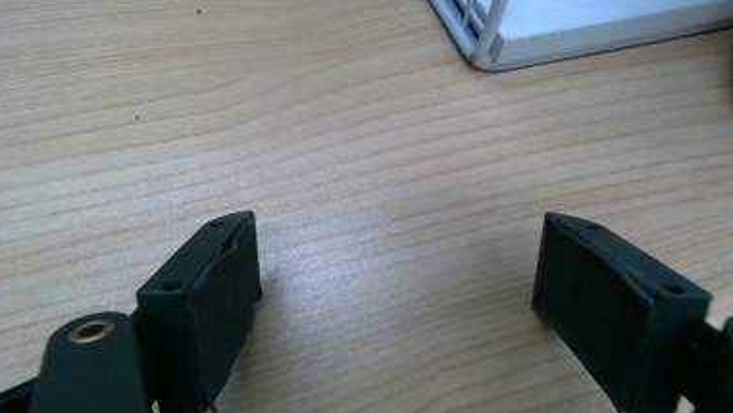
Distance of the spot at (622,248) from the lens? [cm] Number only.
7.5
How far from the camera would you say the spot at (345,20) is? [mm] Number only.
160
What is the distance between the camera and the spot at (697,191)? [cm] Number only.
12.4
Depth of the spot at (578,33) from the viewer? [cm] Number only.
13.9
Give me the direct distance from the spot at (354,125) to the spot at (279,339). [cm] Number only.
6.9
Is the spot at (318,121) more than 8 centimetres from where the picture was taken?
yes
